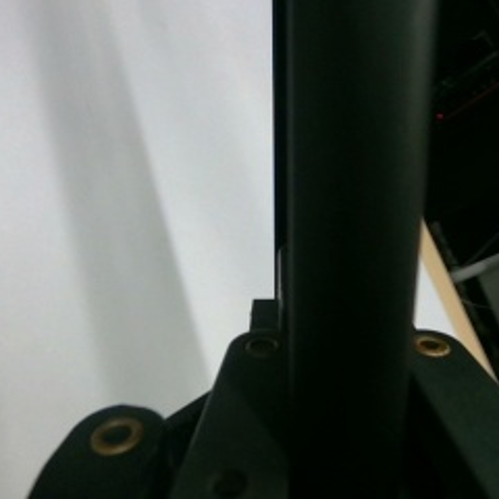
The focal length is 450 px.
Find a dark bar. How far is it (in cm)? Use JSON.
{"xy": [360, 42], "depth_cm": 4.1}
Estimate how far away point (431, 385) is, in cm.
6.6
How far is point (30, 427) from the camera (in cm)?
15.6
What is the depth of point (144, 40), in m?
0.29
